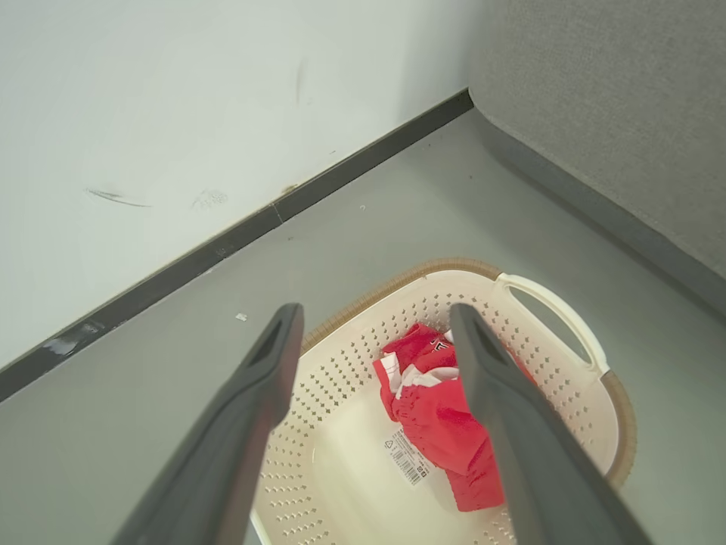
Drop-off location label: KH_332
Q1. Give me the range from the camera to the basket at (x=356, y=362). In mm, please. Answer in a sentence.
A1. The camera is separated from the basket at (x=356, y=362) by 391 millimeters.

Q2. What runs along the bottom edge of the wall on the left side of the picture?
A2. A dark baseboard strip

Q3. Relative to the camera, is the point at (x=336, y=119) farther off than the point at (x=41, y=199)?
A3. yes

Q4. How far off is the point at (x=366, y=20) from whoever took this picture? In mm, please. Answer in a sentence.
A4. The distance from the camera to the point at (x=366, y=20) comes out to 435 millimeters.

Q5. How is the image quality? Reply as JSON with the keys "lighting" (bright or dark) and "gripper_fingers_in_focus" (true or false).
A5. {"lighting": "bright", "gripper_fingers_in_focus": false}

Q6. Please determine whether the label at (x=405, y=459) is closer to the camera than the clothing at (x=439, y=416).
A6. no

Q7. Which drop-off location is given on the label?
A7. KH_332

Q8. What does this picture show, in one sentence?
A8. A two-fingered gripper is held over a cream perforated laundry basket containing a crumpled red and white garment, on a grey floor near a white wall.

